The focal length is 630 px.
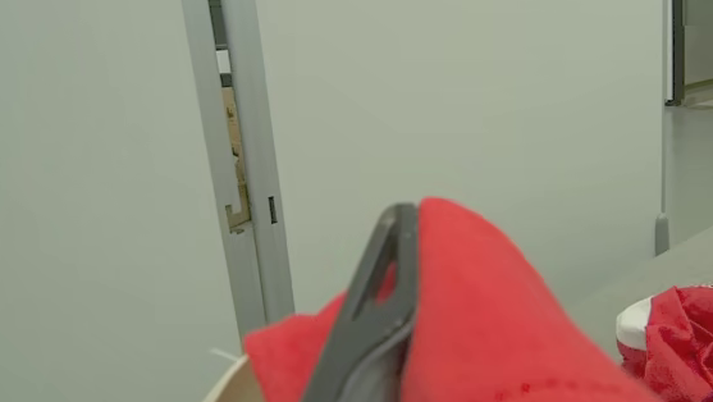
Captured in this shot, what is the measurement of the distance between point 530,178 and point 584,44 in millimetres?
280

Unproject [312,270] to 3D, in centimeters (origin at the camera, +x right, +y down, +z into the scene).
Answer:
(-5.6, 9.2, 84.3)

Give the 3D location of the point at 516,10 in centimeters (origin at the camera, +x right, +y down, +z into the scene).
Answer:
(26.5, -31.4, 101.3)

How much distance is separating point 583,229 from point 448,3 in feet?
1.776

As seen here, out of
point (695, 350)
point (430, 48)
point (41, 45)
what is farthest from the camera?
point (430, 48)

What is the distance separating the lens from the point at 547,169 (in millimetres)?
1108

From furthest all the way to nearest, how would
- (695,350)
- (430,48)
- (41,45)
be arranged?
(430,48), (41,45), (695,350)

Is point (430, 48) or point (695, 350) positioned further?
point (430, 48)

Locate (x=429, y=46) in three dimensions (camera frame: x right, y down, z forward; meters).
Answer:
(0.108, -0.227, 0.911)

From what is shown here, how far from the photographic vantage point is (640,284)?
0.732 meters

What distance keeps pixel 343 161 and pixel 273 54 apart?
171mm

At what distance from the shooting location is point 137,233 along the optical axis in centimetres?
70.4

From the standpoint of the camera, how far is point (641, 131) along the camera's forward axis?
1287 mm

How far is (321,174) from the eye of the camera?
831 millimetres

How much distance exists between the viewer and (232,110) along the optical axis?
0.759 meters

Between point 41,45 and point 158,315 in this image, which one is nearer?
point 41,45

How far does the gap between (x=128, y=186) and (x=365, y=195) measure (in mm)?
317

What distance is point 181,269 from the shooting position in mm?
738

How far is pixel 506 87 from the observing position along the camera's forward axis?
102.0 centimetres

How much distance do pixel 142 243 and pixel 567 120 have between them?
2.547 feet

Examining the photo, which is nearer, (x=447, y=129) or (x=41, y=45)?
(x=41, y=45)

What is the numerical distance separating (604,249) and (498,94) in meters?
0.458

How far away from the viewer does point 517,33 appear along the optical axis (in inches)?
40.13
